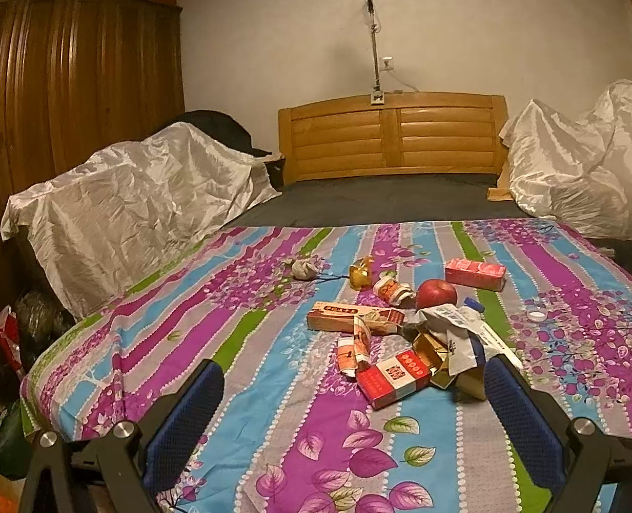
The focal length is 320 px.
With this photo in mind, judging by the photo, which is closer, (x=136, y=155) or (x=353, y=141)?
(x=136, y=155)

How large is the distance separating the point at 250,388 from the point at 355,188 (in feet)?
4.65

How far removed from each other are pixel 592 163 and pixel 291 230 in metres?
1.46

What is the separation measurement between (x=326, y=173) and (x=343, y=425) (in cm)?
188.1

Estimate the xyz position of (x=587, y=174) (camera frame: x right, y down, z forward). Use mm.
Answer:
(1224, -409, 1006)

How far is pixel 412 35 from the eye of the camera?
1.61 meters

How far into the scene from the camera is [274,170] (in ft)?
6.77

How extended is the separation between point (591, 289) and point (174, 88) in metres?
2.80

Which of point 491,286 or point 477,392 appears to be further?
point 491,286

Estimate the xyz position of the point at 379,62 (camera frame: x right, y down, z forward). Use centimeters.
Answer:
(37.3, -128.5, 174.5)

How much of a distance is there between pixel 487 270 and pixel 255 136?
2.02 meters

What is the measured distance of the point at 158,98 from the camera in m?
1.95

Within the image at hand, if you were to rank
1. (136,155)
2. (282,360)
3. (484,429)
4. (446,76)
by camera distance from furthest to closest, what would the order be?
(446,76)
(136,155)
(282,360)
(484,429)

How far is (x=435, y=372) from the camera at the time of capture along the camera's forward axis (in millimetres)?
386

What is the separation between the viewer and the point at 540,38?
1.30m

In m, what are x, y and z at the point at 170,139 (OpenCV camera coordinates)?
(-0.908, -0.724, 1.694)

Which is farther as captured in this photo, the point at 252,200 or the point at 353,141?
the point at 353,141

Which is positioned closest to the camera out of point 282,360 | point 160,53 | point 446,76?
point 282,360

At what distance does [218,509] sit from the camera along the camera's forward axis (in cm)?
24.5

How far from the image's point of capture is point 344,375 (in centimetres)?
43.4

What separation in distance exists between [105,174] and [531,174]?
6.313ft

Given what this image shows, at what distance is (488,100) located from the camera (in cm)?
158.8

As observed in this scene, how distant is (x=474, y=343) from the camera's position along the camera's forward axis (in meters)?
0.34
